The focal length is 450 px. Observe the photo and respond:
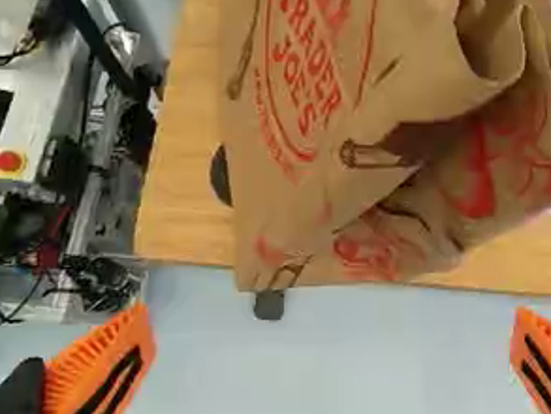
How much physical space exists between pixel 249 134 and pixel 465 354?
35.60 inches

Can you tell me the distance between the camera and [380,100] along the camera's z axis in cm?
15.9

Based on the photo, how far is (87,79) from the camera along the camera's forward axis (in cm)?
80.8

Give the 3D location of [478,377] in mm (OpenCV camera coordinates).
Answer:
(495, 416, 1036)

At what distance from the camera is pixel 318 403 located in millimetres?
1050

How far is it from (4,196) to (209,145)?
0.43 metres

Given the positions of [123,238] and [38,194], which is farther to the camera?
[123,238]

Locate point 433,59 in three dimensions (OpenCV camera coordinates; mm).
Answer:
(46, -43, 128)

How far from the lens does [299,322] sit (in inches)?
43.72

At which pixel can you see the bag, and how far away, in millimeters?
(341,57), 289 millimeters

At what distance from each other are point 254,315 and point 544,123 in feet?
3.46

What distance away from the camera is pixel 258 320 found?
112.0cm

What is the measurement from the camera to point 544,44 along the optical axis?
0.387 feet

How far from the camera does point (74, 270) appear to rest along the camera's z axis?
2.528 feet

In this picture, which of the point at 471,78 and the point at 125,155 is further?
the point at 125,155

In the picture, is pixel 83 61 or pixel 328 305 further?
pixel 328 305

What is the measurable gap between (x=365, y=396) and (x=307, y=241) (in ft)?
3.01

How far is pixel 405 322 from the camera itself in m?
1.09
